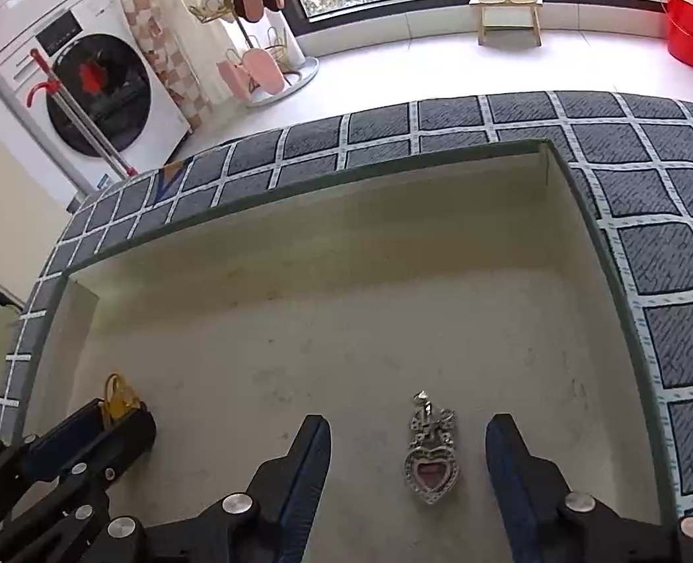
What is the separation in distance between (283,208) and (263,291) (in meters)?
0.04

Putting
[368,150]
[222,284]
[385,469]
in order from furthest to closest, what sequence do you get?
[368,150], [222,284], [385,469]

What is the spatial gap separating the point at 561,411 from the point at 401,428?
2.17 inches

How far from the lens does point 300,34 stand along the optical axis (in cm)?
164.6

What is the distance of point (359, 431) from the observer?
0.445ft

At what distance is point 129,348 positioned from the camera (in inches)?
8.04

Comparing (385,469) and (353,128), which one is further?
(353,128)

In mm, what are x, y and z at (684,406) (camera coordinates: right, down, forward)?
(115, 41, 99)

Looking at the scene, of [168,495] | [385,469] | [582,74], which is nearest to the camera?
[385,469]

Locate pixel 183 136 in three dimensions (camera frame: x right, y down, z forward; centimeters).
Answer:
(-74.0, -65.1, 163.6)

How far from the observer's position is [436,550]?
104mm

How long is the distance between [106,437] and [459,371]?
0.14 meters

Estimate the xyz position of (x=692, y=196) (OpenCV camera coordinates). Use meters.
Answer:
(0.162, -0.047, 0.139)

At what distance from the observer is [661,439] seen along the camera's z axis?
7.4cm

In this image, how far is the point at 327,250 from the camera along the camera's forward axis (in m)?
0.18

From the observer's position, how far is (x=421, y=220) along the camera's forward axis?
0.17 metres

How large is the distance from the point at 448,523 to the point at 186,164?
11.77 inches

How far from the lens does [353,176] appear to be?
0.17 metres

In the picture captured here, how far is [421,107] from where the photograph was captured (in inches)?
9.16

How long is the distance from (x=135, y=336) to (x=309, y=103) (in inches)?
56.04

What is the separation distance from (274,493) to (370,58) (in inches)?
69.28

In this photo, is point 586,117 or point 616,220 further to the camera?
point 586,117

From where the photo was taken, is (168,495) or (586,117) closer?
(168,495)
